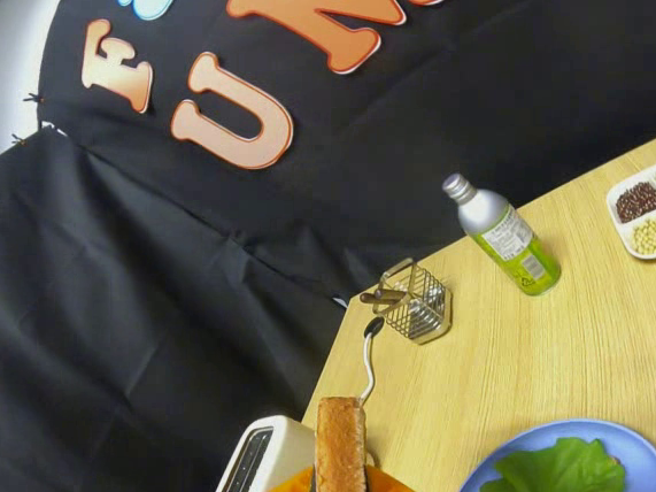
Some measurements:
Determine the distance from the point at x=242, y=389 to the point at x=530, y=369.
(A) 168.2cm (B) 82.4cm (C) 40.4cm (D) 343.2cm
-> B
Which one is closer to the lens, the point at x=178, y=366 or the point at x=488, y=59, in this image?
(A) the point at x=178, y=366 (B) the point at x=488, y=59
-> B
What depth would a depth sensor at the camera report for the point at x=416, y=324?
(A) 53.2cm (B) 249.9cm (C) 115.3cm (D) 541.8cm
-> A
